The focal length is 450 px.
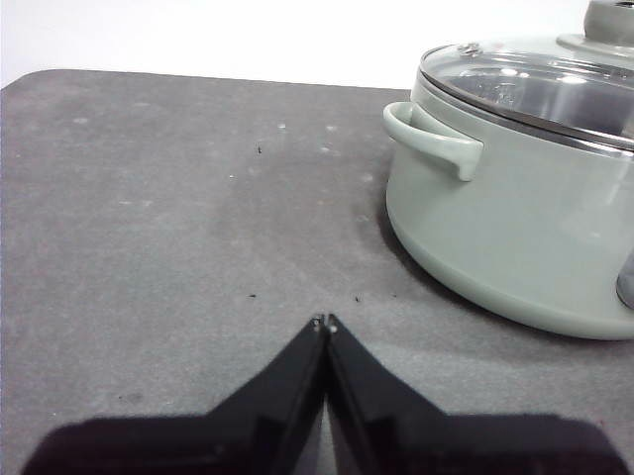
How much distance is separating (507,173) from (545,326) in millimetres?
103

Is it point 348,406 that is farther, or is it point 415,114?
point 415,114

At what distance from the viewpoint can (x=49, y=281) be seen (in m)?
0.302

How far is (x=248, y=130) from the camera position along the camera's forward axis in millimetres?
553

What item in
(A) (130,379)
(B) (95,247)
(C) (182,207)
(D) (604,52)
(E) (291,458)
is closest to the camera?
(E) (291,458)

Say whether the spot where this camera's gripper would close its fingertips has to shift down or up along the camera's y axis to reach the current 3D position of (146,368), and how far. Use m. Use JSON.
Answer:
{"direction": "down", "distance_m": 0.046}

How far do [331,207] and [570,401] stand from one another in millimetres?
240

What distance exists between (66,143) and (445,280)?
41.0 centimetres

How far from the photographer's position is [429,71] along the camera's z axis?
0.991ft

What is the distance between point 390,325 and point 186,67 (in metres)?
0.597

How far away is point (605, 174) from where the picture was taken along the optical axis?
0.224 metres

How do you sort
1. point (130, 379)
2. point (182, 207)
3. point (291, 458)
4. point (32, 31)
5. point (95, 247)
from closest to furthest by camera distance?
point (291, 458) < point (130, 379) < point (95, 247) < point (182, 207) < point (32, 31)

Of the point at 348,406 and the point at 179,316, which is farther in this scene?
the point at 179,316

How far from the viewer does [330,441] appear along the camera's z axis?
226 mm

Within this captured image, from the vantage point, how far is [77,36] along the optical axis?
0.671 meters

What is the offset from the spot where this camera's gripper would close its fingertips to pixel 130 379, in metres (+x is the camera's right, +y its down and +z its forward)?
(-0.105, 0.050, 0.113)

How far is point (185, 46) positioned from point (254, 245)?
0.487 m

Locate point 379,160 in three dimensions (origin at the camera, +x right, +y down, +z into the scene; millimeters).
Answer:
(63, -88, 513)

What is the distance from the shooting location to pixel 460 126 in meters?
0.263

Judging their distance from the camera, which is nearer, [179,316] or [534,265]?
[534,265]

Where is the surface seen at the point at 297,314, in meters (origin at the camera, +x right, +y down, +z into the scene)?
(-0.018, 0.051, 0.297)

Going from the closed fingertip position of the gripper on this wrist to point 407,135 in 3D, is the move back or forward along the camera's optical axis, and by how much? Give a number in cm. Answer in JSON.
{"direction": "forward", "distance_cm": 12.6}

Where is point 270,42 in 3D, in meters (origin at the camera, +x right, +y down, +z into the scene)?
(-0.085, -0.314, 0.723)

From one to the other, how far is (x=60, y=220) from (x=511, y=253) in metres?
0.334

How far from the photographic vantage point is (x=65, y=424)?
0.728 feet

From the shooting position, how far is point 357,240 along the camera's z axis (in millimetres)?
374

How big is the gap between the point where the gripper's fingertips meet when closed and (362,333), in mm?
160
